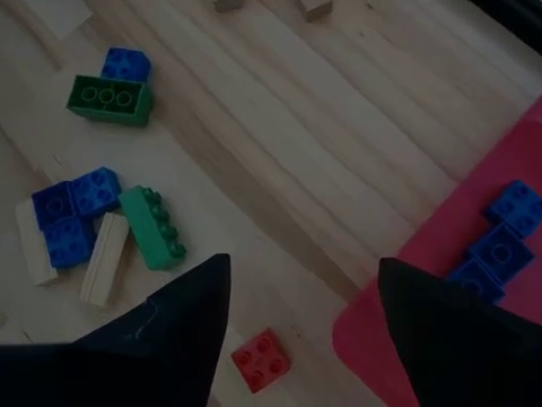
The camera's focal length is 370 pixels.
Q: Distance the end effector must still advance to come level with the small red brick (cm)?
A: 11.2 centimetres
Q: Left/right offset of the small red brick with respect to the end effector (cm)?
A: left 2.2 centimetres
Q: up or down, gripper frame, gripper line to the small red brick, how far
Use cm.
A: down 14.0 centimetres
